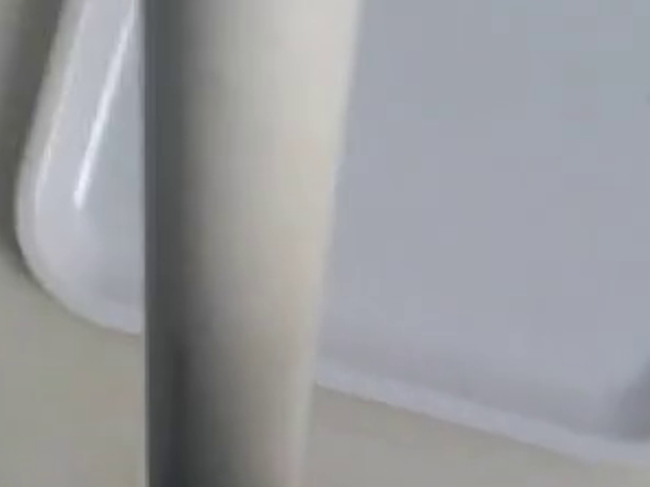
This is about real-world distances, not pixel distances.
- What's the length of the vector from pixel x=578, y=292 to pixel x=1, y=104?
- 0.161 meters
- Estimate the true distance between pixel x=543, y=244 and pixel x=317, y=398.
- 0.073 meters
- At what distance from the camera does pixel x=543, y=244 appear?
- 0.294 meters
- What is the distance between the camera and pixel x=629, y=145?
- 0.293 meters
